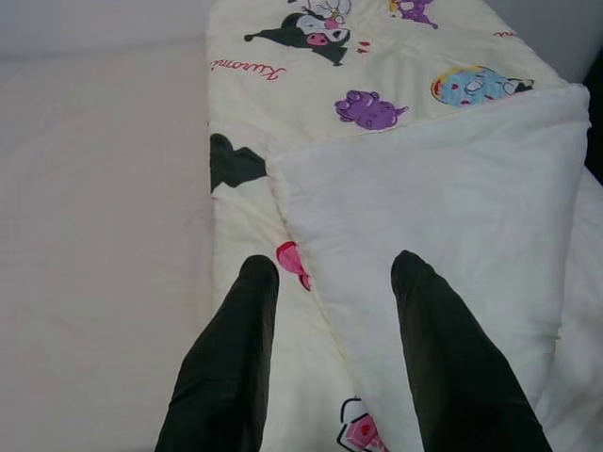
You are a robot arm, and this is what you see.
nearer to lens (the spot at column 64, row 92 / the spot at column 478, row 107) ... the spot at column 478, row 107
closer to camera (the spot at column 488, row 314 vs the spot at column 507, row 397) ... the spot at column 507, row 397
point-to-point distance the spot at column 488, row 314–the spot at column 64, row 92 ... 89.8 centimetres
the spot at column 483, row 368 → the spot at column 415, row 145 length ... 47.2 centimetres
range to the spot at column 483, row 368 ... 6.6 centimetres
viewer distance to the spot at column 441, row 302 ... 8.1 centimetres
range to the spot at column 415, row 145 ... 50.5 centimetres
